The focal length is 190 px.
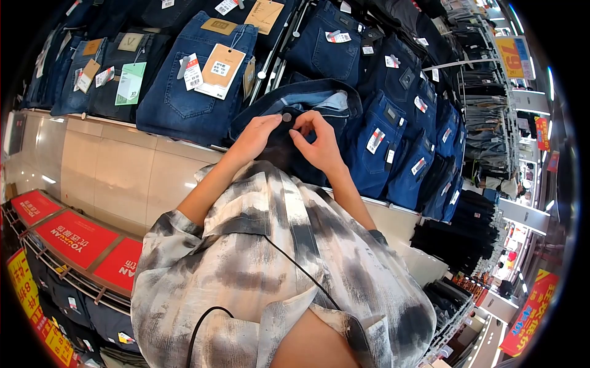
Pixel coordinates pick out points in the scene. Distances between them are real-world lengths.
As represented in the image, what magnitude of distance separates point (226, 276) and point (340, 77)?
643 mm

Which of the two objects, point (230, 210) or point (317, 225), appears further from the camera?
point (230, 210)

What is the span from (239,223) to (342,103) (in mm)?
424

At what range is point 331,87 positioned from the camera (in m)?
0.525

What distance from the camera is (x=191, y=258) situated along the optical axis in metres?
0.223

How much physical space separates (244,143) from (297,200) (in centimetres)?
13.3

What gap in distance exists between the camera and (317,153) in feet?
1.111

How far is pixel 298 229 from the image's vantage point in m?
0.256

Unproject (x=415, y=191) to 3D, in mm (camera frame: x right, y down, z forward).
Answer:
(677, 17, 800)

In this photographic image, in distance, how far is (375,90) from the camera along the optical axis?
56.5 cm

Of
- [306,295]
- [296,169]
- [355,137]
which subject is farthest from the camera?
[355,137]

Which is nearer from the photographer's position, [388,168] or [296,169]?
[296,169]

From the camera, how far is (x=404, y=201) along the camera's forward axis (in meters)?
0.769

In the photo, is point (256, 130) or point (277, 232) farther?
point (256, 130)

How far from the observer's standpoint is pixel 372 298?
0.177 m

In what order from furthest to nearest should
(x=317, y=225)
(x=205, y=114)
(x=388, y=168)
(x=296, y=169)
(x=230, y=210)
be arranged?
1. (x=388, y=168)
2. (x=296, y=169)
3. (x=205, y=114)
4. (x=230, y=210)
5. (x=317, y=225)

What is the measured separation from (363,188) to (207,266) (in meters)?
0.614

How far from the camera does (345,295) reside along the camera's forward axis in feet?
0.583

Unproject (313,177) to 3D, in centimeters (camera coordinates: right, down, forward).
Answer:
(8.6, -3.2, 55.8)

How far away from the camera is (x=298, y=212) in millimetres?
287

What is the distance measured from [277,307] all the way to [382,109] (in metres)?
0.676

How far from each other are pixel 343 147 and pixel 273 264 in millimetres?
526

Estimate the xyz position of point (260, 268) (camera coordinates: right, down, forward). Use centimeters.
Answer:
(-2.6, 8.8, 19.3)
